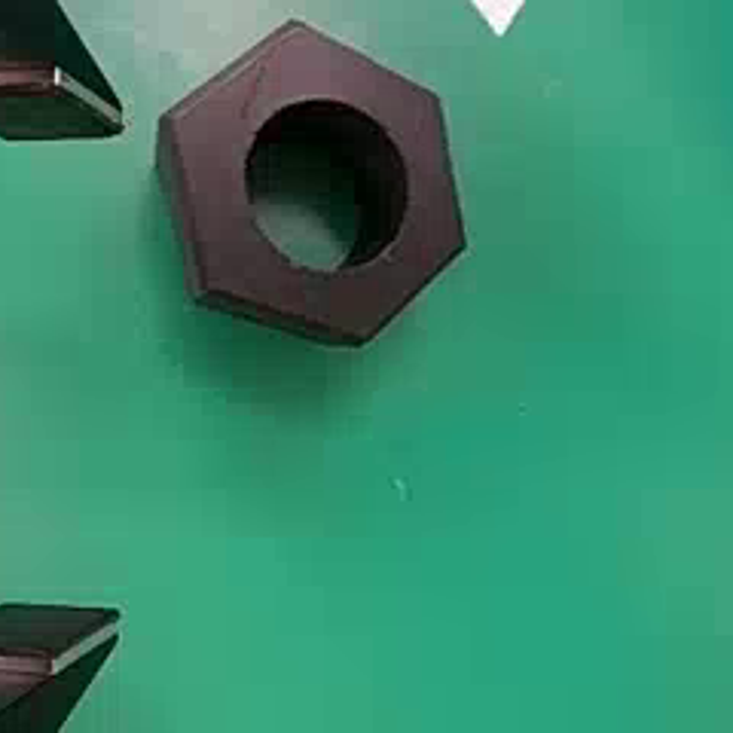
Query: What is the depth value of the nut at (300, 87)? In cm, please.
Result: Around 19.6 centimetres
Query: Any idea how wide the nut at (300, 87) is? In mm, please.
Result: Around 99 millimetres
